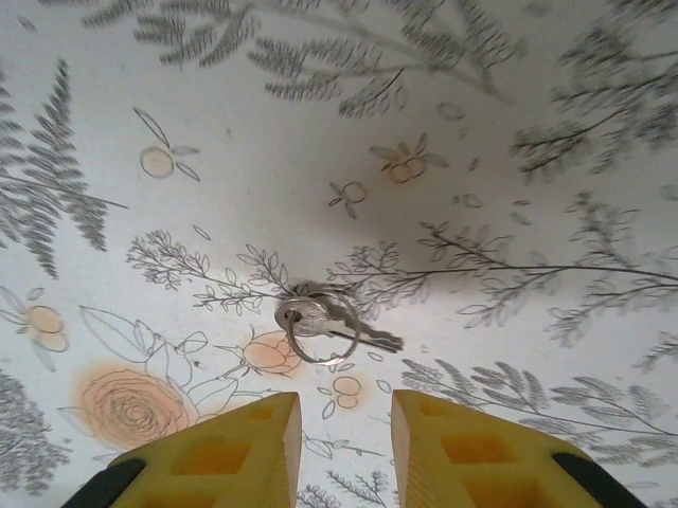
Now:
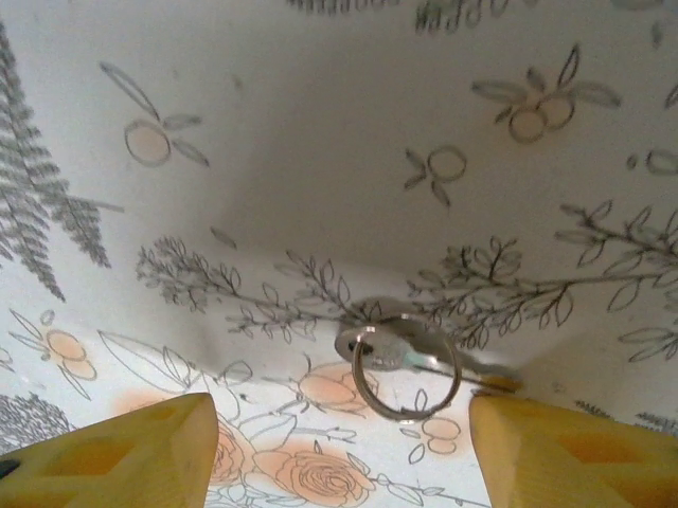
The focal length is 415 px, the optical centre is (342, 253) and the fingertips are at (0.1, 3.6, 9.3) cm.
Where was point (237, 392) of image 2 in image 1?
[192, 359]
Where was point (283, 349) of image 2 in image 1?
[234, 321]
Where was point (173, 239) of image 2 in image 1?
[162, 232]
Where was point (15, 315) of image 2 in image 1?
[4, 292]
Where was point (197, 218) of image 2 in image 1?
[184, 217]
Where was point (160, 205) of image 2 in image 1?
[157, 206]
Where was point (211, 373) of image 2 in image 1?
[173, 342]
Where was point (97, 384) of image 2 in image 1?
[66, 356]
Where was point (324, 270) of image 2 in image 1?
[271, 259]
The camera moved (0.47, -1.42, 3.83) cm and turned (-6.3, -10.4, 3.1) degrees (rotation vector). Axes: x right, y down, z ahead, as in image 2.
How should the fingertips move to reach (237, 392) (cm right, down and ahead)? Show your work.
In image 1: (192, 359)
Lens distortion: small
Without the rotation = (192, 359) rotated by (6.3, 10.4, -3.1) degrees = (279, 313)
Shift in y = 313 - 392 = -79 px
Pixels from centre = 313 - 253 = 60 px
Depth = (focal length * move down - pixels from centre * move ahead) / shift = (415 * (-1.42) - 60 * 3.83) / (-79) = (-589.3 - 229.8) / (-79) = -819.1 / (-79) = 10.4 cm
Right of the camera = (x - centre x) * depth / focal length = (237 - 342) * 10.4 / 415 = -2.6 cm
Down from the camera = (y - centre y) * depth / focal length = (392 - 253) * 10.4 / 415 = 3.5 cm
Offset = (right, down, depth) - fingertips = (-2.6, 3.5, 10.4) - (0.1, 3.6, 9.3) = (-2.7, -0.1, 1.1) cm
Between the fingers? maybe
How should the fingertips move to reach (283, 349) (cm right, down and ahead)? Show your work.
In image 1: (234, 321)
Lens distortion: small
Without the rotation = (234, 321) rotated by (6.3, 10.4, -3.1) degrees = (315, 277)
Shift in y = 277 - 349 = -72 px
Pixels from centre = 277 - 253 = 24 px
Depth = (focal length * move down - pixels from centre * move ahead) / shift = (415 * (-1.42) - 24 * 3.83) / (-72) = (-589.3 - 91.92) / (-72) = -681.22 / (-72) = 9.5 cm
Right of the camera = (x - centre x) * depth / focal length = (283 - 342) * 9.5 / 415 = -1.4 cm
Down from the camera = (y - centre y) * depth / focal length = (349 - 253) * 9.5 / 415 = 2.2 cm
Offset = (right, down, depth) - fingertips = (-1.4, 2.2, 9.5) - (0.1, 3.6, 9.3) = (-1.5, -1.4, 0.2) cm
Between the fingers? maybe
